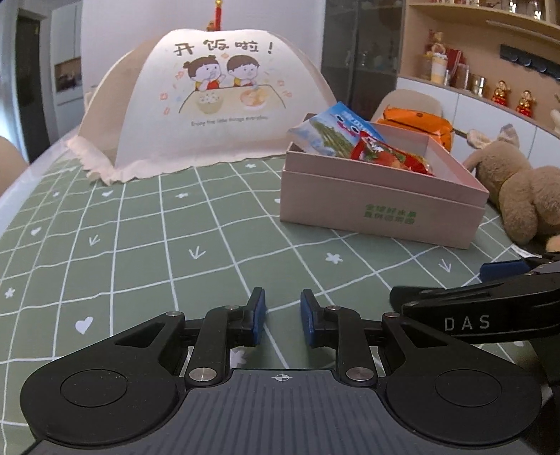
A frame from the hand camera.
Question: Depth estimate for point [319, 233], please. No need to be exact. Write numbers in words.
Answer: Two hundred thirty-nine millimetres.

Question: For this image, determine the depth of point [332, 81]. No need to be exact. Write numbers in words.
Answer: One thousand seven hundred fifty-three millimetres.

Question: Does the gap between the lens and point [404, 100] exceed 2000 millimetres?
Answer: No.

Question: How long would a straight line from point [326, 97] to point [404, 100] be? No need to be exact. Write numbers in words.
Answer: Nine hundred eighty-three millimetres.

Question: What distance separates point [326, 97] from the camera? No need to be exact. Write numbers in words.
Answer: Four hundred thirty-two millimetres.

